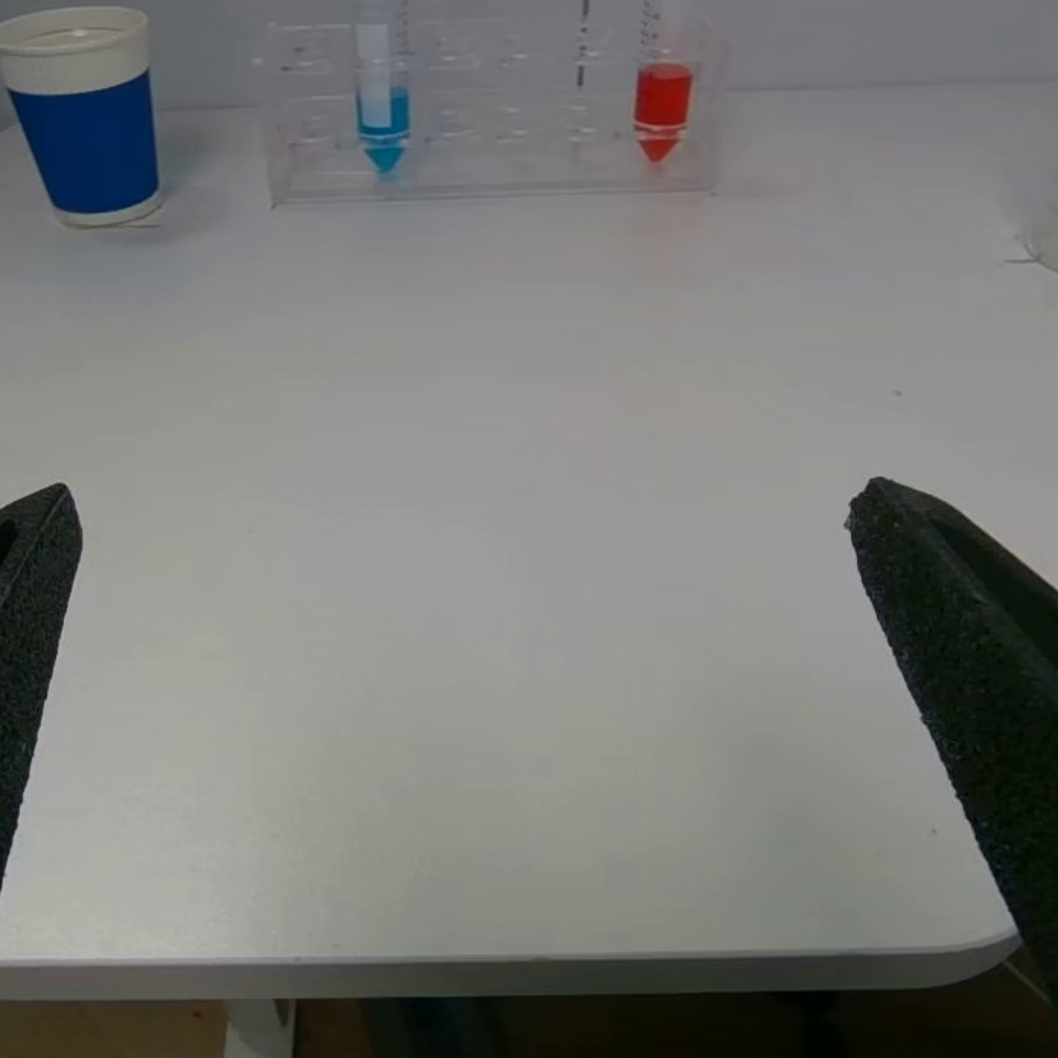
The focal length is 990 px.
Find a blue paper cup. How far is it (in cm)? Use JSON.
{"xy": [89, 128], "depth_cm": 48.0}
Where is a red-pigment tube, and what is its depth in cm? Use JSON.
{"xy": [664, 110], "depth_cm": 49.6}
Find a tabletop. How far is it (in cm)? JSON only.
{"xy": [410, 609], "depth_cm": 29.7}
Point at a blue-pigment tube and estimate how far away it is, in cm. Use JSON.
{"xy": [384, 114], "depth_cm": 51.7}
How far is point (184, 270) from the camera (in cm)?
46.8
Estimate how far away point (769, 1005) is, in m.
0.22
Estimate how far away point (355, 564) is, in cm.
31.3
